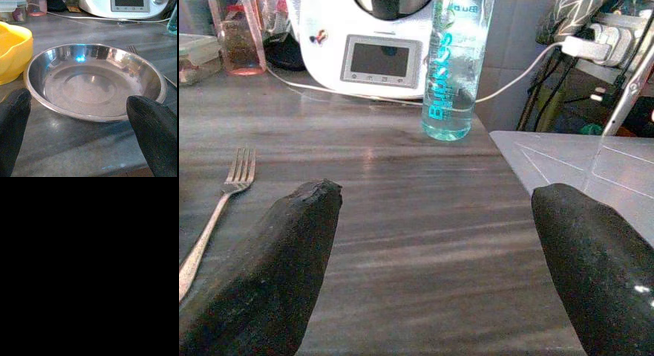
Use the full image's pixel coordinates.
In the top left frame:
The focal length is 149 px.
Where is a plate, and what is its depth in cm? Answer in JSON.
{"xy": [95, 83], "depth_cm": 20.2}
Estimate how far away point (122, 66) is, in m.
0.219
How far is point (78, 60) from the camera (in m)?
0.231
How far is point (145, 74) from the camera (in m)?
0.195
